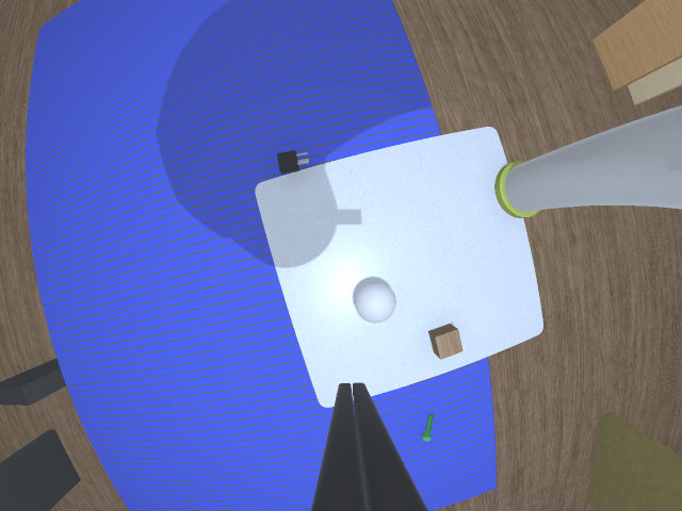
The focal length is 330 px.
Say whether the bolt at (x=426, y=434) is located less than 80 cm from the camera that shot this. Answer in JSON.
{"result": true}
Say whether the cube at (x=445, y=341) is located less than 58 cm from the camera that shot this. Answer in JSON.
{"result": true}
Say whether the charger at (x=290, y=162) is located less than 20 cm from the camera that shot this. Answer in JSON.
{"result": false}
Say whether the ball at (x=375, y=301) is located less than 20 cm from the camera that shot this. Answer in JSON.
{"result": false}
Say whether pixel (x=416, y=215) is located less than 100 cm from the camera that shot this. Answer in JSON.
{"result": true}
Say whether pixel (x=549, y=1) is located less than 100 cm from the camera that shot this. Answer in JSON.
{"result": false}
